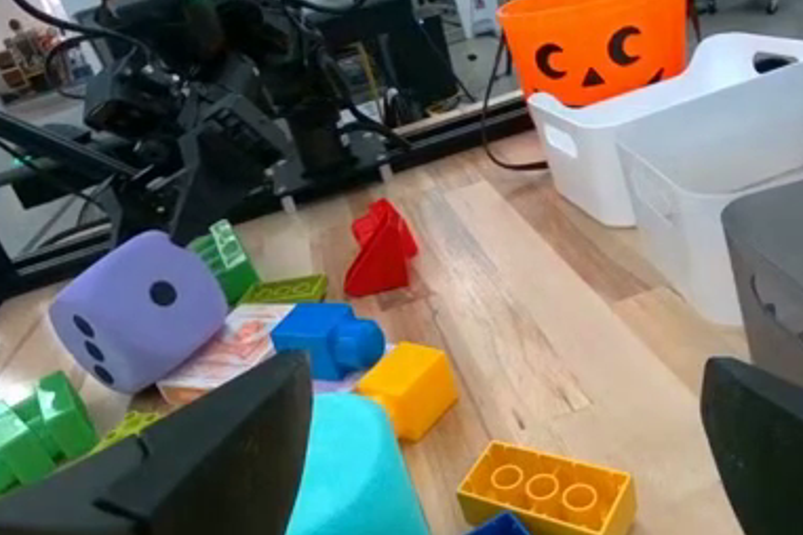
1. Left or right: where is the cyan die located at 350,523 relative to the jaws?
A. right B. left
B
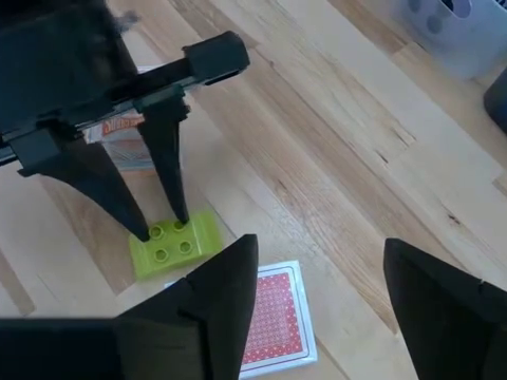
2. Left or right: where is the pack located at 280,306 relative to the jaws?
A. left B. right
A
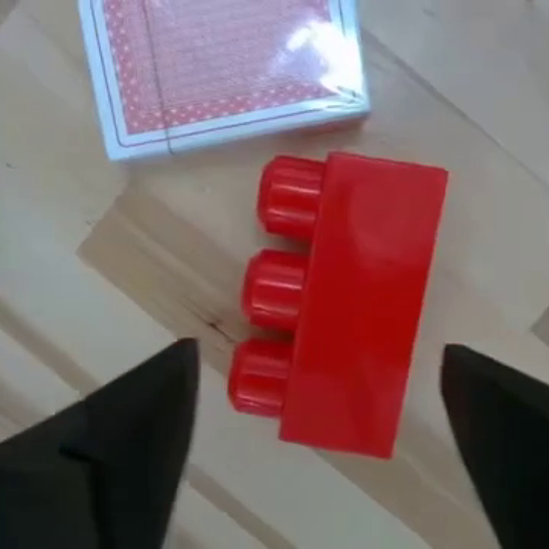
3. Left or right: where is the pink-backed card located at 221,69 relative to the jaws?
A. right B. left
B
